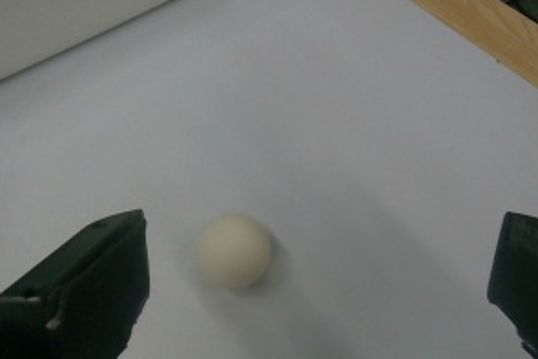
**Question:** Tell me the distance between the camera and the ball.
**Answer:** 199 mm

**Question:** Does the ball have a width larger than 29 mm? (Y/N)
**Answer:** Y

